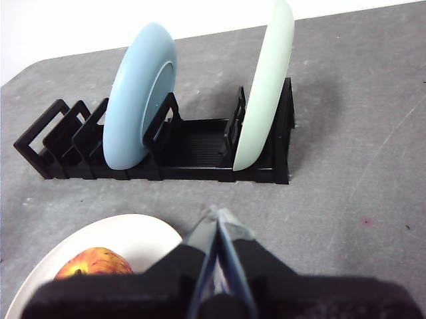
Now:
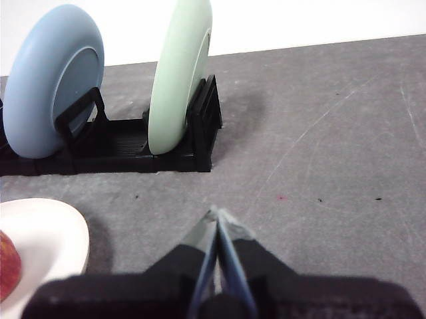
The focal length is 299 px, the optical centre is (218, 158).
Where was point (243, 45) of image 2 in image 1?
[310, 9]
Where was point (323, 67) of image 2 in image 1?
[406, 41]
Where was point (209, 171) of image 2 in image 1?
[287, 183]
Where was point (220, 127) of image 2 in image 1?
[294, 127]
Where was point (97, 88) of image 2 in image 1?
[172, 93]
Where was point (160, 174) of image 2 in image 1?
[239, 184]
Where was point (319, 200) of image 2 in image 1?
[407, 227]
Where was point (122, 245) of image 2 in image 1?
hidden
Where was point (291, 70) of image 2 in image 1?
[369, 44]
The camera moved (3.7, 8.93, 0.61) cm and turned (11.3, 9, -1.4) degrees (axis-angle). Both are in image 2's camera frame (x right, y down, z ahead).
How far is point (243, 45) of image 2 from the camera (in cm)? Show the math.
Match in image 1: (310, 9)
Lens distortion: small
Without the rotation = (310, 9) rotated by (-11.3, -9, 1.4) degrees = (258, 82)
Shift in y = 82 − 45 = 37 px
Pixels from centre = 82 − 158 = -76 px
Depth = (focal length × move down − pixels from centre × move ahead) / shift = (299 × 8.93 − (-76) × 0.61) / 37 = (2670.07 − (-46.36)) / 37 = 2716.43 / 37 = 73.4 cm
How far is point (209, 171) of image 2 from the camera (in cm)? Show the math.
Match in image 1: (287, 183)
Lens distortion: small
Without the rotation = (287, 183) rotated by (-11.3, -9, 1.4) degrees = (239, 244)
Shift in y = 244 − 171 = 73 px
Pixels from centre = 244 − 158 = 86 px
Depth = (focal length × move down − pixels from centre × move ahead) / shift = (299 × 8.93 − 86 × 0.61) / 73 = (2670.07 − 52.46) / 73 = 2617.61 / 73 = 35.9 cm
